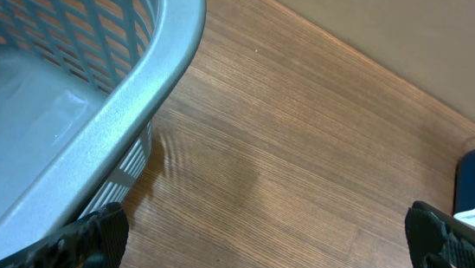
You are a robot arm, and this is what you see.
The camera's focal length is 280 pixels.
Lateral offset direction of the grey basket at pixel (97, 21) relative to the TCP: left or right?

For the grey basket at pixel (97, 21), it's left.

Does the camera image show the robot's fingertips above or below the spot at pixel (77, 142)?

In the camera image, the robot's fingertips are below the spot at pixel (77, 142).

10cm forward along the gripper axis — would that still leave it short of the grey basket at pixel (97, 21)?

Yes.

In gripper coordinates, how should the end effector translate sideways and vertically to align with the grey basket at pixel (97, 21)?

Move the gripper 12.8cm to the left and 4.5cm up.

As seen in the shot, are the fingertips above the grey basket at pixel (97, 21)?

No.

